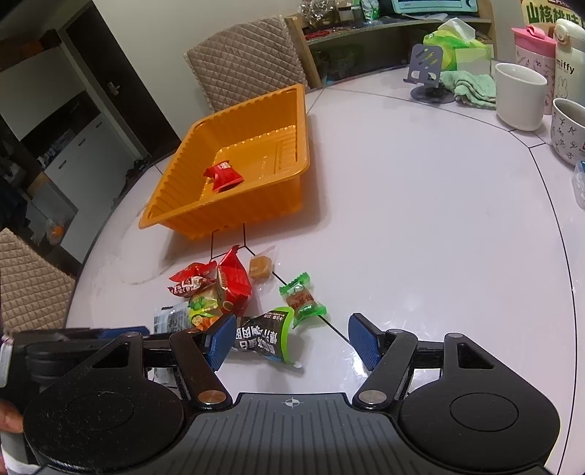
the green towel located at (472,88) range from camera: 0.30 metres
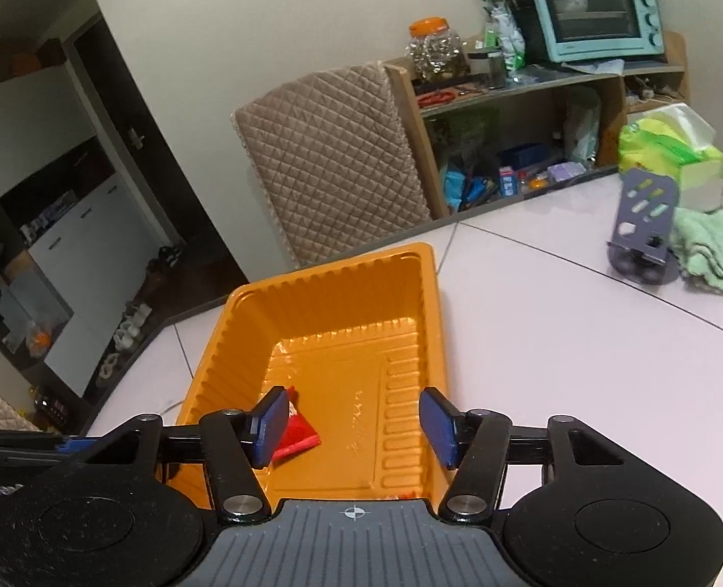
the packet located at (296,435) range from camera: 0.29 metres
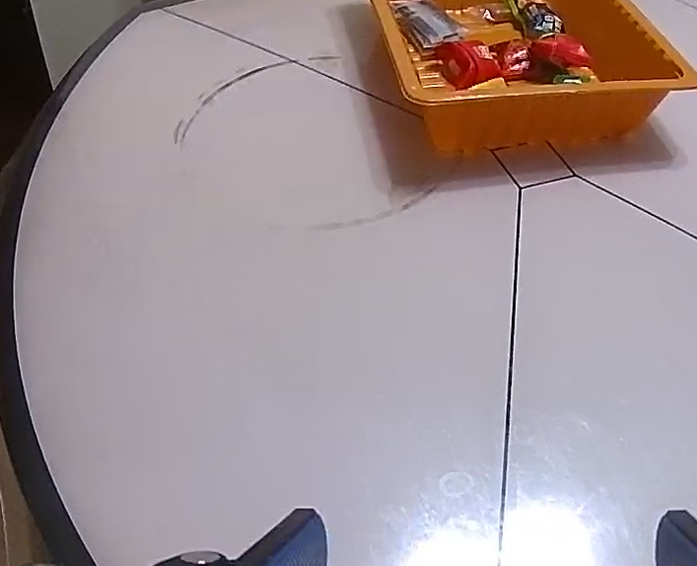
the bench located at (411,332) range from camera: 0.41 metres
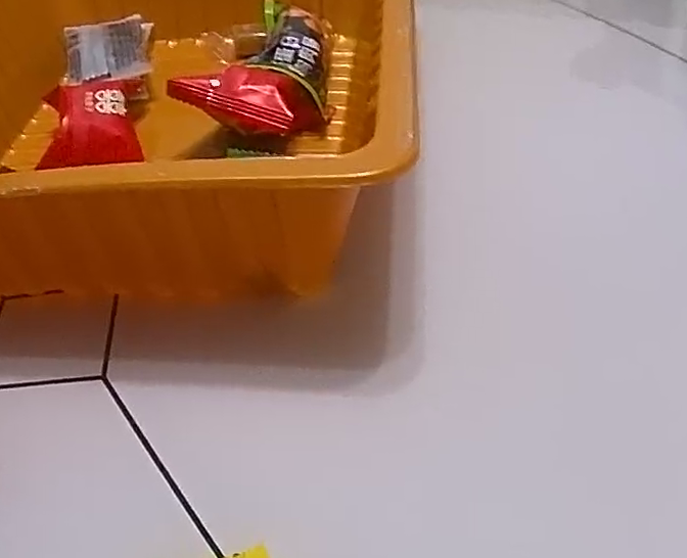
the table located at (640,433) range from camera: 0.21 metres
